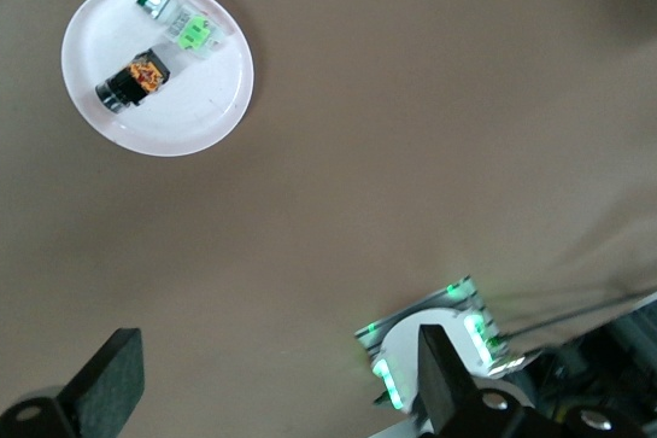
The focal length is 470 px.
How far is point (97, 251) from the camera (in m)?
0.58
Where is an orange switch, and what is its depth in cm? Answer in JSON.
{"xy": [136, 79], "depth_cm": 45.4}
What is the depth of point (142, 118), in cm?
50.4
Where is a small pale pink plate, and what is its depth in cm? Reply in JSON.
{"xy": [205, 114], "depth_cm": 51.2}
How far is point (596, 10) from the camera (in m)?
0.52
